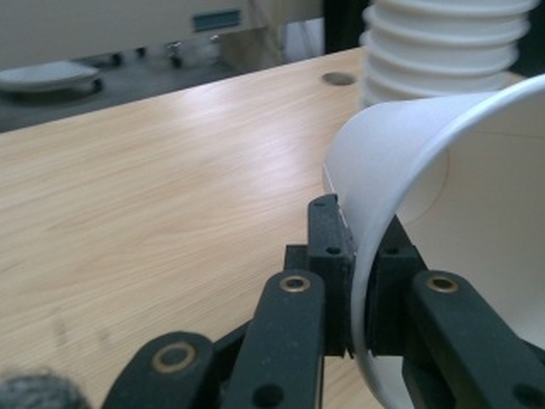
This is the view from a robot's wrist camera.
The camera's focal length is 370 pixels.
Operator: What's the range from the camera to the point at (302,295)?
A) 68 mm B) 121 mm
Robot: A
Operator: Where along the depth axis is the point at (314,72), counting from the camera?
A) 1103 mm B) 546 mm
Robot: B
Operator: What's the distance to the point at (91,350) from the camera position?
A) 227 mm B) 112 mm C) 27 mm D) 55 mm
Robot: A
